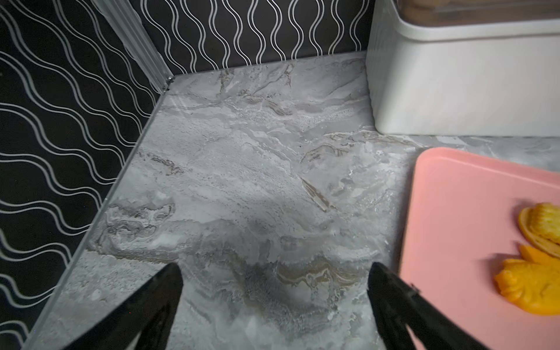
the pink tray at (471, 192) left-right relation to gripper = right
remaining stroke from the fingertips to the pink tray = 11.1 centimetres
